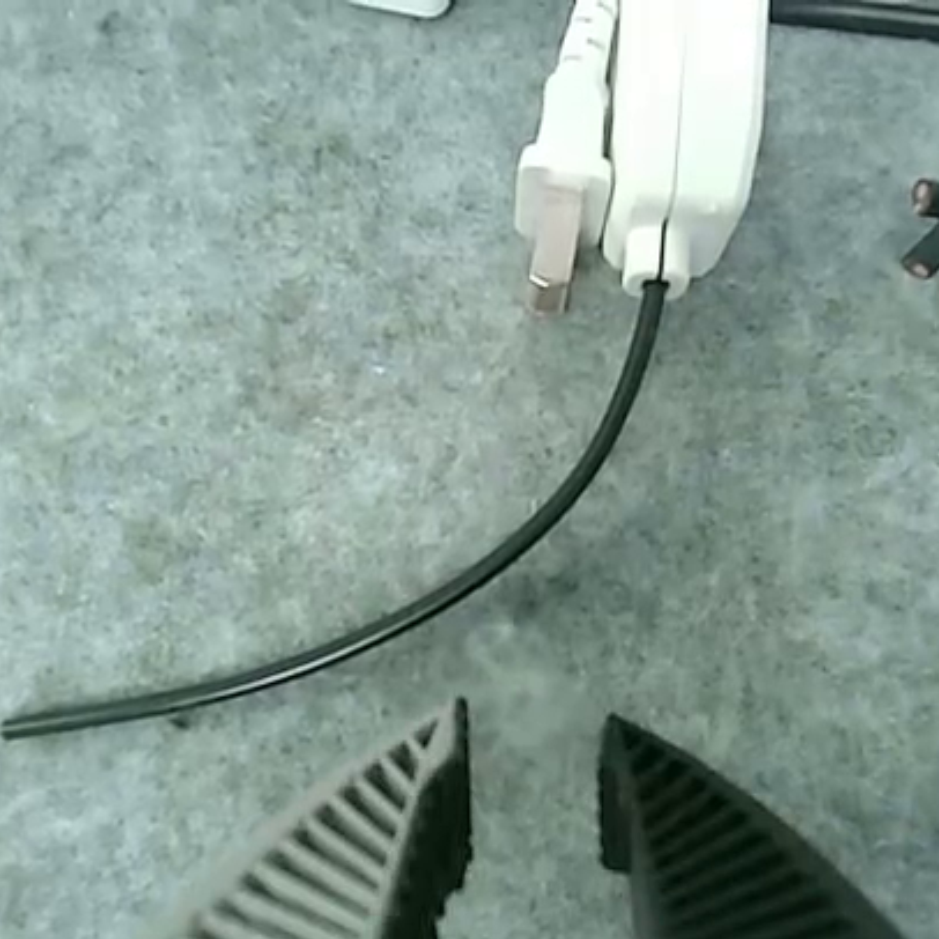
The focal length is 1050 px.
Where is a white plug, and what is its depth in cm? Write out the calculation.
Position in the image: (563, 195)
Edge pixels: (524, 154), (605, 156)
Size in the image = sqrt((605 - 524)**2 + (156 - 154)**2) = 81 px
True size ~ 1.1 cm
Depth = focal length * true size / size in the image = 1050 * 1.1 / 81 = 14.3 cm
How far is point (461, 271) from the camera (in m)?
0.15
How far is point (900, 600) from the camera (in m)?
0.14
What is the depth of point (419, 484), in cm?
14.3
